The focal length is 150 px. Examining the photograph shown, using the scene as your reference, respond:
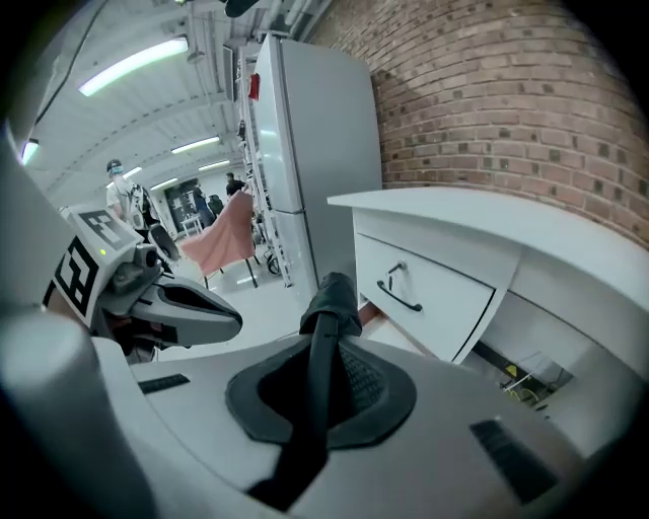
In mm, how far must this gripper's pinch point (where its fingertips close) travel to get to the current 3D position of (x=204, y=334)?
101

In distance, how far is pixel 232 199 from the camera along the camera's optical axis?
1095 mm

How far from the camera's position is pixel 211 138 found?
106.50 inches

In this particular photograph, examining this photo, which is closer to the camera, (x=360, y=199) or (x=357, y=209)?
(x=360, y=199)

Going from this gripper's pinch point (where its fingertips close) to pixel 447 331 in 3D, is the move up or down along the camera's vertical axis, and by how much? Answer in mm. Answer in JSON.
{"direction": "down", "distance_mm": 71}

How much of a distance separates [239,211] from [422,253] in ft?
4.518

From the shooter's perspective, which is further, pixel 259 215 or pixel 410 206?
pixel 259 215

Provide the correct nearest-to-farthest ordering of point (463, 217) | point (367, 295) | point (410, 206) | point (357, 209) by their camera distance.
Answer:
point (463, 217) < point (410, 206) < point (357, 209) < point (367, 295)

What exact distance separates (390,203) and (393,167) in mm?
810

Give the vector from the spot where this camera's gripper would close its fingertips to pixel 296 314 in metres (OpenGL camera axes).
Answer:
(-0.188, -0.346, -0.938)

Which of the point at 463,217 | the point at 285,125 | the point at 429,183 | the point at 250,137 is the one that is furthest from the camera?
the point at 250,137

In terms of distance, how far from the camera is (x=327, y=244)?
0.764 meters

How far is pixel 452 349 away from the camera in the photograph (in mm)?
197

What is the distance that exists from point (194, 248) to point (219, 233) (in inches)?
11.04

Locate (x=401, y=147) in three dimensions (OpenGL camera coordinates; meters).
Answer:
(0.419, 0.606, -0.680)

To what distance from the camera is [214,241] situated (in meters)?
1.145

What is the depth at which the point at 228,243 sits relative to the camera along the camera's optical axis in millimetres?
1207

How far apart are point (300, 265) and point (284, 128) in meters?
0.618

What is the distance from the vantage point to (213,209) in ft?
11.774

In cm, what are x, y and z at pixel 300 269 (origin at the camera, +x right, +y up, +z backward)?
(-12.5, -5.7, -81.2)

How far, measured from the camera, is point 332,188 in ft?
2.208

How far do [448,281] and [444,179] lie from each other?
655 millimetres

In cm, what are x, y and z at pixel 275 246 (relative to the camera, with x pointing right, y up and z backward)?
(-43.0, 10.3, -131.7)

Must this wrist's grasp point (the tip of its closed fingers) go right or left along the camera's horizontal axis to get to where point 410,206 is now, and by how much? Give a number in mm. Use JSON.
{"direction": "right", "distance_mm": 108}

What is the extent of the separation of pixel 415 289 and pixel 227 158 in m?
5.756

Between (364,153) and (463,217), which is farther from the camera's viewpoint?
(364,153)

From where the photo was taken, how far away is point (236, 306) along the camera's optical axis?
1.173m
